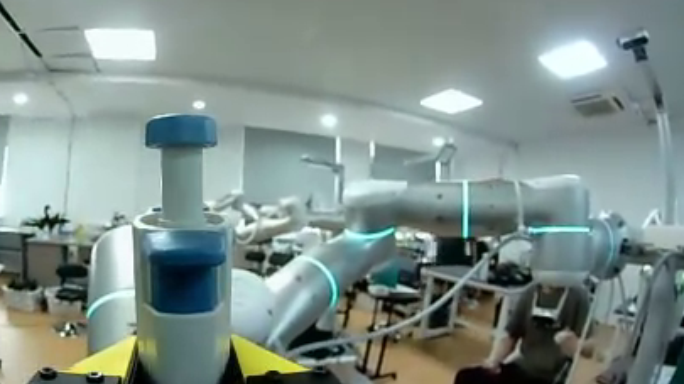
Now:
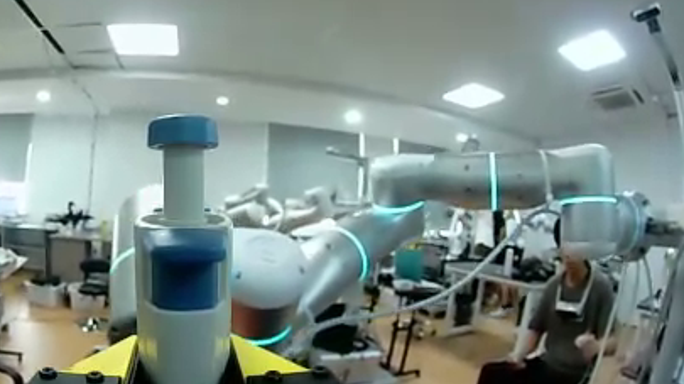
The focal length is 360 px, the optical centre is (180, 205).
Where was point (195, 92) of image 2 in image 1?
[171, 95]
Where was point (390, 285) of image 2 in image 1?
[366, 290]
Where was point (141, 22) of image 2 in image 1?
[118, 27]
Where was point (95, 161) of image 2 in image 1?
[71, 164]
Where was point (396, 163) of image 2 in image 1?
[367, 191]
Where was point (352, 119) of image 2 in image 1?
[328, 123]
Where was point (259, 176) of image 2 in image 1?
[235, 181]
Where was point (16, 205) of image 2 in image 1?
out of view
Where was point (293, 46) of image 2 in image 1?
[270, 52]
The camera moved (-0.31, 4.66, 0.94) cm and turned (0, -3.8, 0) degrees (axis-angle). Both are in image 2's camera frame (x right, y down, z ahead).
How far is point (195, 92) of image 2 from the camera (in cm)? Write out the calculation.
Same point in image 1: (171, 95)
Lens distortion: small
With the camera's turn undone = (171, 95) rotated by (0, 3.8, 0) degrees = (195, 95)
Disparity in y = 95 - 92 = 3 px, too small to triangulate
Estimated depth: about 416.0 cm
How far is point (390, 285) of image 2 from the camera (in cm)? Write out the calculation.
Same point in image 1: (366, 290)
Lens distortion: too large to triangulate
Estimated depth: about 214.3 cm
